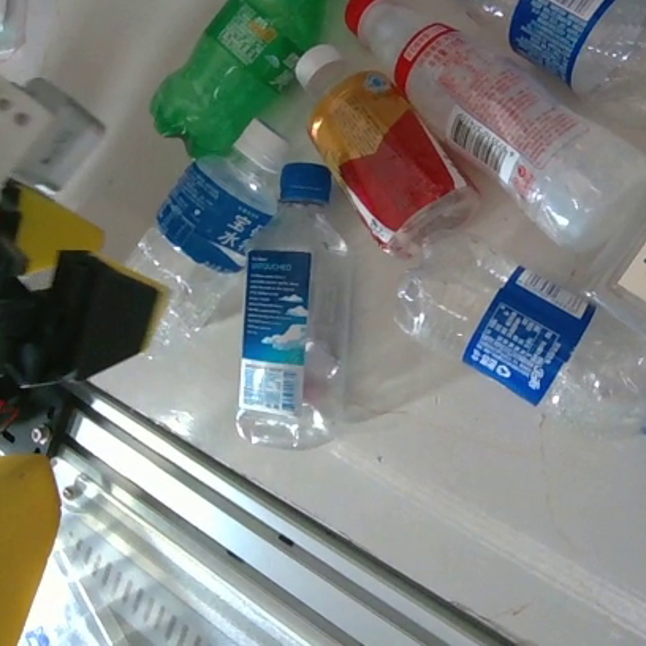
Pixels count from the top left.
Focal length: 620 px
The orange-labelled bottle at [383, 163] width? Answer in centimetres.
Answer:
5.4 cm, roughly.
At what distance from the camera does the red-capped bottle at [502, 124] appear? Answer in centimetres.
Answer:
The red-capped bottle at [502, 124] sits about 29.8 cm away.
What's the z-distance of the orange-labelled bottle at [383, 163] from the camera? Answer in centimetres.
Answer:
Its depth is about 32.1 cm.
